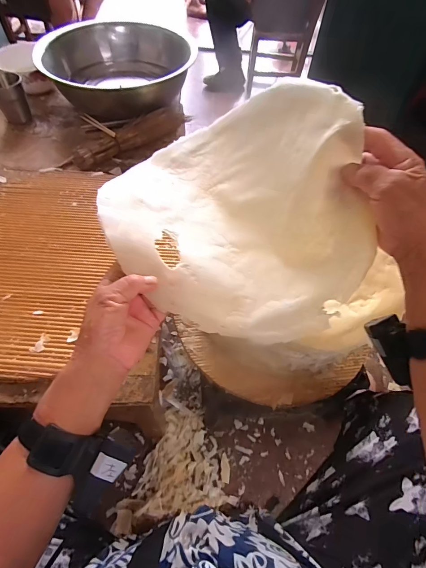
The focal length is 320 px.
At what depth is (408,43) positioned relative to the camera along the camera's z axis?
4.848 feet

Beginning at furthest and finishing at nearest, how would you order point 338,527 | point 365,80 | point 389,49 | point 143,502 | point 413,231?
point 365,80 → point 389,49 → point 143,502 → point 338,527 → point 413,231

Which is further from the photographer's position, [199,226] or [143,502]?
[143,502]

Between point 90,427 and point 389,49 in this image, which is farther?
point 389,49

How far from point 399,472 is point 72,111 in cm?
100.1

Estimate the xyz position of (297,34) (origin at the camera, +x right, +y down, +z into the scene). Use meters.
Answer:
(0.446, -1.322, 1.691)

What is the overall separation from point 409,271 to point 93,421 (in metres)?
0.34

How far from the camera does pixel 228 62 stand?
2008mm

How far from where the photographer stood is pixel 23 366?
0.43m

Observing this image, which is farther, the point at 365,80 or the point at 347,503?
the point at 365,80

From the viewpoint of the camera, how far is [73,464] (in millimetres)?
292

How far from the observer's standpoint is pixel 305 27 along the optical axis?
5.496ft

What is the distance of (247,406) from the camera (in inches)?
33.67

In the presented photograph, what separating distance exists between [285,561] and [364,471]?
0.15 m

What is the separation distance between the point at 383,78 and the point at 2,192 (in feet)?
6.12

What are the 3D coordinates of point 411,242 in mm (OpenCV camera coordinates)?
(184, -38, 295)

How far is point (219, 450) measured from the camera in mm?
805

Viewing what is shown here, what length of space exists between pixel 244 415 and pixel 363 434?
426mm

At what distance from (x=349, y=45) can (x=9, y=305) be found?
212.5 cm

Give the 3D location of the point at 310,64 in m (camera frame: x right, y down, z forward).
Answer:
(0.586, -1.313, 1.905)

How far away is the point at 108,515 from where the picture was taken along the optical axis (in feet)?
2.37

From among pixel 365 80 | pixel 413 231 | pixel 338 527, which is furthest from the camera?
pixel 365 80

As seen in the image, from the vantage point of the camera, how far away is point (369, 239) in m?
0.32
